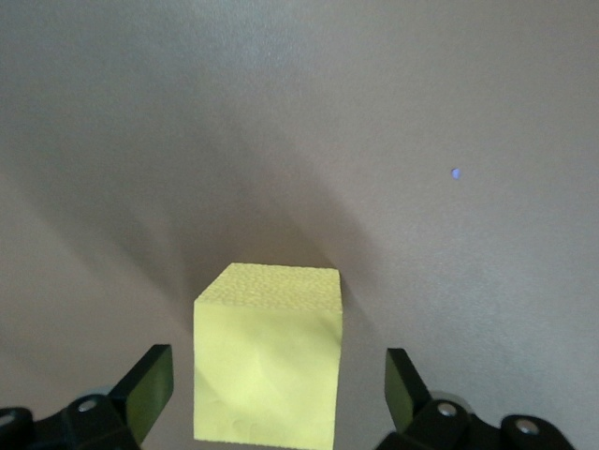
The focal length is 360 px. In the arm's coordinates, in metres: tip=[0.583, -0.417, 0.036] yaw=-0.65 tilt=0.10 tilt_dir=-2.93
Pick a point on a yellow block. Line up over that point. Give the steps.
Yellow block: pixel (269, 361)
Spot straight below the gripper: (279, 366)
Error right in the picture ~ -0.001 m
Error up in the picture ~ 0.013 m
Picture right, in the arm's axes = (cos(yaw), sin(yaw)) = (cos(-0.65), sin(-0.65)) = (0.796, -0.605)
Picture up, in the arm's axes = (-sin(yaw), cos(yaw)) = (0.605, 0.796)
Move = error right * picture right + error up * picture up = -0.001 * (0.796, -0.605) + 0.013 * (0.605, 0.796) = (0.007, 0.011) m
Goal = tip + move = (0.583, -0.417) + (0.007, 0.011) = (0.590, -0.406) m
Distance to move = sqrt(0.007**2 + 0.011**2) = 0.013 m
Lined up already (within 0.02 m)? 0.013 < 0.02, so yes
